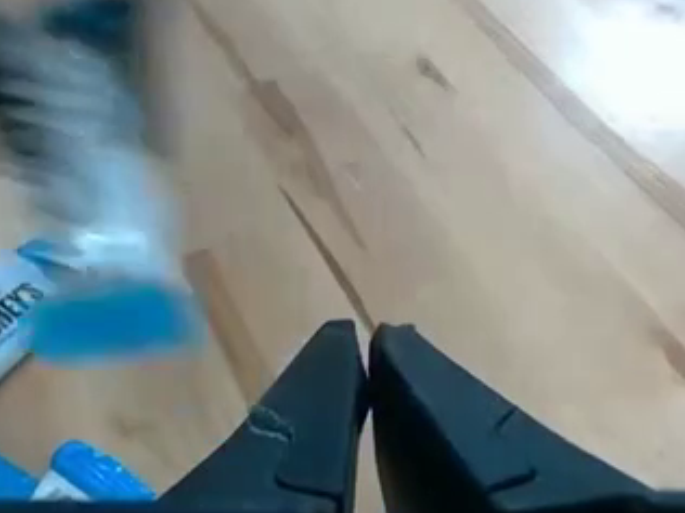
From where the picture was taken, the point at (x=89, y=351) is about 21 cm away.
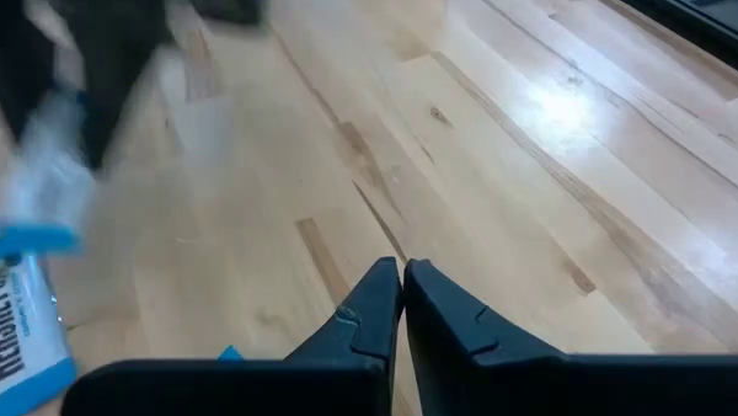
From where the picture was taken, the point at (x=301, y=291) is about 21 cm away.
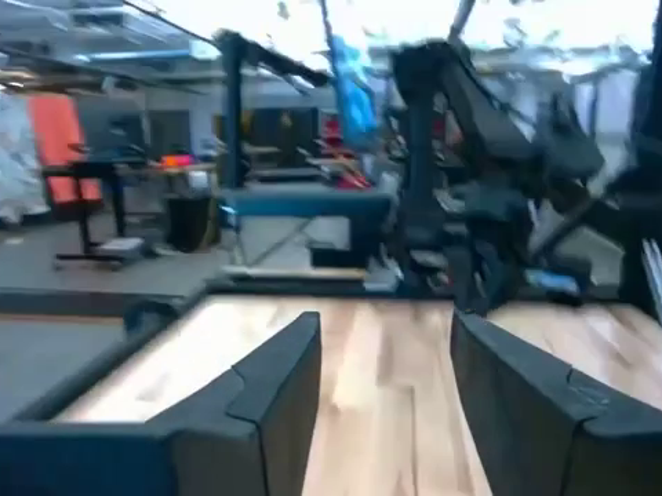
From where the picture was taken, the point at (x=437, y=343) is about 61 cm away.
